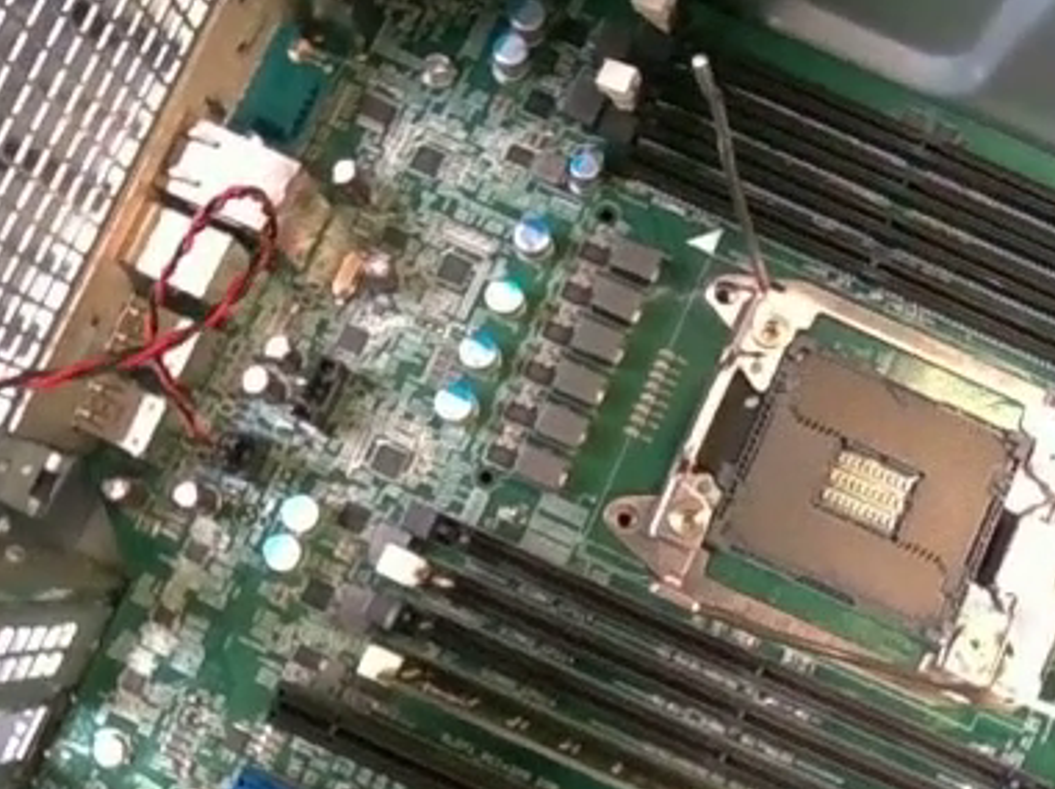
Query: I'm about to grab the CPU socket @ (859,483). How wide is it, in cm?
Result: 6.6
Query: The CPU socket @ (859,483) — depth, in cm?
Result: 24.7
